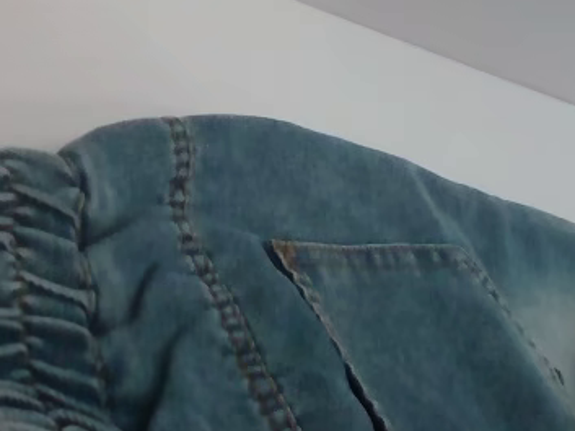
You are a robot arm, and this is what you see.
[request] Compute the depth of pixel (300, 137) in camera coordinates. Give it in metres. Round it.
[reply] Somewhere near 0.33 m.
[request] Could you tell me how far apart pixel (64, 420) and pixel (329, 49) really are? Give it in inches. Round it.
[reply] Best guess: 11 in.
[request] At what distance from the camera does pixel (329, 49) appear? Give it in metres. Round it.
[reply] I'd estimate 0.45 m.
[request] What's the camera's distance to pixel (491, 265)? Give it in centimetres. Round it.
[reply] Maybe 39 cm.
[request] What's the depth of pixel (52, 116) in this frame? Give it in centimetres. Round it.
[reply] 30 cm or so.
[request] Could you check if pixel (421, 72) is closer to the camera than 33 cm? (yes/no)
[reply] no
